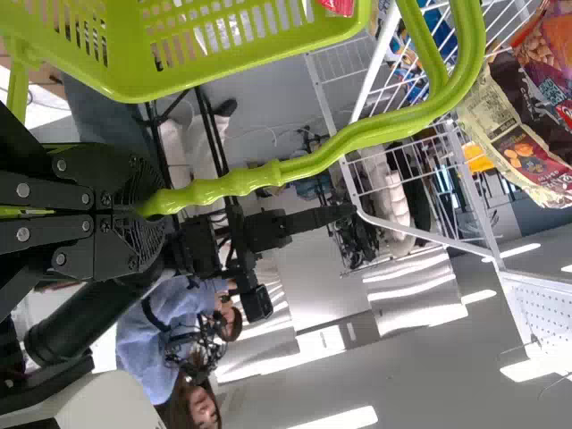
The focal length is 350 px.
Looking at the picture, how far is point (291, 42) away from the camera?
318mm

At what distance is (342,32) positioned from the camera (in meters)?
0.301

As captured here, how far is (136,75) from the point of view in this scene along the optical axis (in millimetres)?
330

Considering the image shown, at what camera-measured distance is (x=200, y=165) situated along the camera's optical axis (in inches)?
85.62

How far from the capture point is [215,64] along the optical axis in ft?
1.077

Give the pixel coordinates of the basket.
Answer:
[230, 70]

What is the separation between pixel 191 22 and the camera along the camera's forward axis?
1.099ft

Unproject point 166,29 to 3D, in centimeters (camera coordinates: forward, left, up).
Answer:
(33.6, 11.5, 17.6)

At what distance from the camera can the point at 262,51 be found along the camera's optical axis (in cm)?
32.3

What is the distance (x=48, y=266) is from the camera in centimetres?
12.4

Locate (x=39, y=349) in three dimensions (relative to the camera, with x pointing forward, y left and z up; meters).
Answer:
(0.433, 0.306, -0.172)
